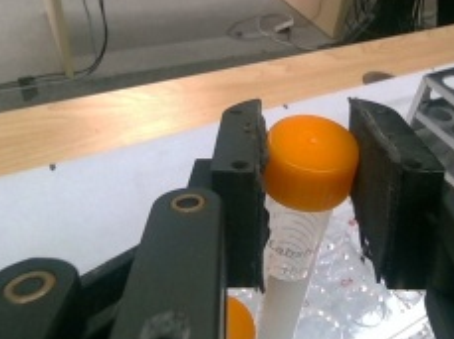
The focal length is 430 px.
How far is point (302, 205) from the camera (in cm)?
9.5
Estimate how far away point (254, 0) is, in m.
2.29
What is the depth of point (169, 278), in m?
0.05
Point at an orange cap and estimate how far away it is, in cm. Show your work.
Position in the image: (312, 147)
Endpoints: (306, 211), (316, 118)
Size in the image = sqrt((316 - 306)**2 + (211 - 118)**2) = 94 px
Real size ~ 2.3 cm
Distance = focal length * real size / size in the image = 430 * 2.3 / 94 = 10.5 cm
